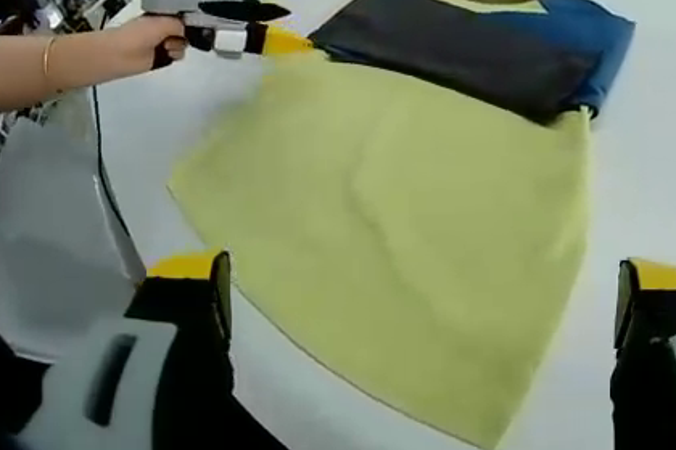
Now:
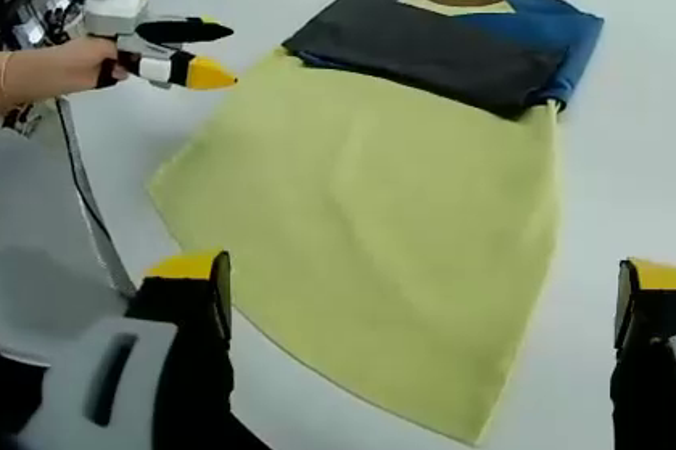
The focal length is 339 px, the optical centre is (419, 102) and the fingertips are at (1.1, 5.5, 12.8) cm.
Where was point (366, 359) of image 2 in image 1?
[387, 362]
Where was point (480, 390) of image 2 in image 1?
[501, 398]
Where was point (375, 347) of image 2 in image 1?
[397, 351]
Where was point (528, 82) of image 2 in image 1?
[561, 87]
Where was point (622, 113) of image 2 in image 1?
[652, 121]
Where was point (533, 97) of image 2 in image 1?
[566, 102]
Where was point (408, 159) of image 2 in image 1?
[437, 162]
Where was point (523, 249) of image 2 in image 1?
[552, 259]
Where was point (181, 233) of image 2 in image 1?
[202, 227]
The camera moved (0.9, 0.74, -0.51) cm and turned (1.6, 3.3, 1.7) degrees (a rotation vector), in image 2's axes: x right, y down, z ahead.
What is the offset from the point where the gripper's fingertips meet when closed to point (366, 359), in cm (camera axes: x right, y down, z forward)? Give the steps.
In image 1: (387, 362)
Lens distortion: too large to triangulate
Estimated depth ≈ 14.7 cm
Right of the camera ≈ -3.0 cm
Down from the camera ≈ 14.3 cm
Offset = (right, down, depth) − fingertips = (-3.0, 14.3, 14.7) − (1.1, 5.5, 12.8) = (-4.1, 8.8, 1.9) cm
If I closed now, would that point be between the fingertips? no
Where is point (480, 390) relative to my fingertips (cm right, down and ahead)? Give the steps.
In image 1: (501, 398)
Lens distortion: too large to triangulate
Estimated depth ≈ 12.5 cm
Right of the camera ≈ 3.1 cm
Down from the camera ≈ 14.9 cm
Offset = (right, down, depth) − fingertips = (3.1, 14.9, 12.5) − (1.1, 5.5, 12.8) = (2.0, 9.4, -0.3) cm
If I closed now, would that point be between the fingertips? no
